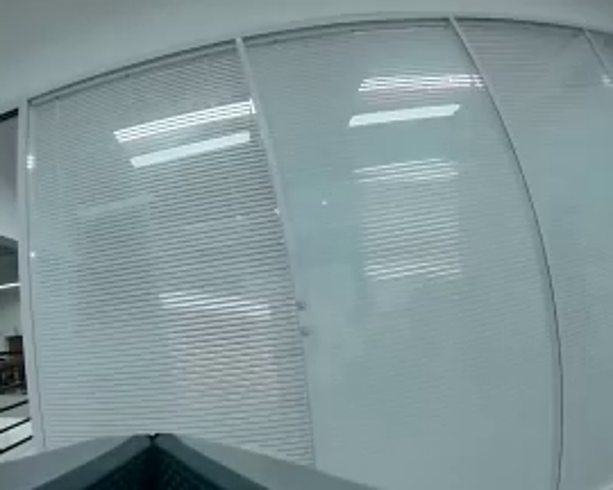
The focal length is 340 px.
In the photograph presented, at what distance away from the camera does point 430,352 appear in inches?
53.52

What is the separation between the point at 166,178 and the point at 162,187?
4.3 centimetres

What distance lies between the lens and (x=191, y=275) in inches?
49.35

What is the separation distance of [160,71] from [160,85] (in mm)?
77

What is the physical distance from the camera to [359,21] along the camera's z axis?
5.060 ft

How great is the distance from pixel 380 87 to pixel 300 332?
3.513 ft

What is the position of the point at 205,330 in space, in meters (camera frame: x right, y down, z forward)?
(-0.361, 0.321, 1.229)

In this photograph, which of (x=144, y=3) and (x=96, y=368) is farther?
(x=144, y=3)

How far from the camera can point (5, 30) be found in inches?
49.95

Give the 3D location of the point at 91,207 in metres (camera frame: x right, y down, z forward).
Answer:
(-0.865, -0.173, 1.224)

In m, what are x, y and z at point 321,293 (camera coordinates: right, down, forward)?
(0.058, 0.179, 1.325)

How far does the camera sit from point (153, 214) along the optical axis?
126.6 cm

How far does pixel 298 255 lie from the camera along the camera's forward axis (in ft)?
4.380

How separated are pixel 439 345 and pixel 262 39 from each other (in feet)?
4.776

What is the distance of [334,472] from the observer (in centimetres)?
122.7

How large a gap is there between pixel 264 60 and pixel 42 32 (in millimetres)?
1213

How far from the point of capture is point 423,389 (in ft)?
4.372

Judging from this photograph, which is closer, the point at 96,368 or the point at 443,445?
the point at 96,368

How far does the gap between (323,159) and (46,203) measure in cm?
119.8

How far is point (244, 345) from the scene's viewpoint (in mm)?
1245

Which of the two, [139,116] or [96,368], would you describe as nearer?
[96,368]
